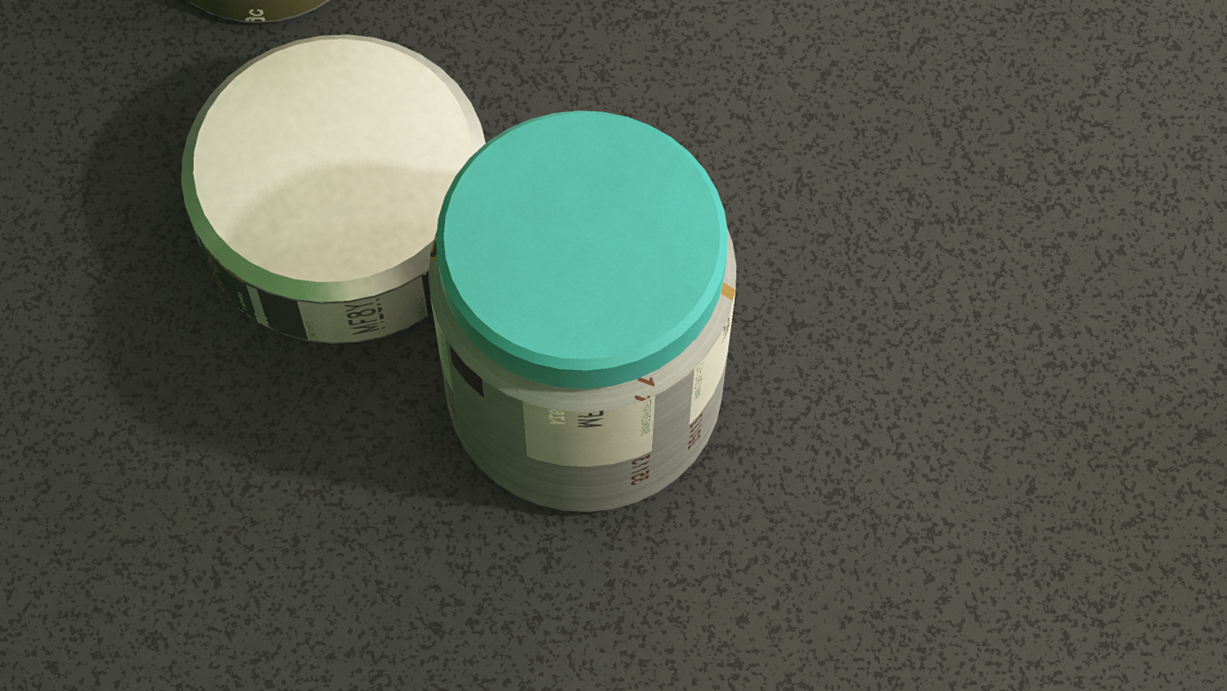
(1) Depth reading at the spot at x=1141, y=143?
Solution: The estimated depth of the spot at x=1141, y=143 from the camera is 65.6 cm.
(2) In this image, which is closer: the jar @ x=583, y=309 or the can @ x=327, y=184?
Solution: In this photo, of the jar @ x=583, y=309 and the can @ x=327, y=184, the one closer to the camera is the jar.
(3) Which lies at a shorter distance from the camera: the spot at x=686, y=372 or the spot at x=42, y=67?
Solution: Of the spot at x=686, y=372 and the spot at x=42, y=67, the camera is closer to the spot at x=686, y=372.
(4) Report the depth value at the spot at x=677, y=206.
Solution: The camera is separated from the spot at x=677, y=206 by 53.8 cm.
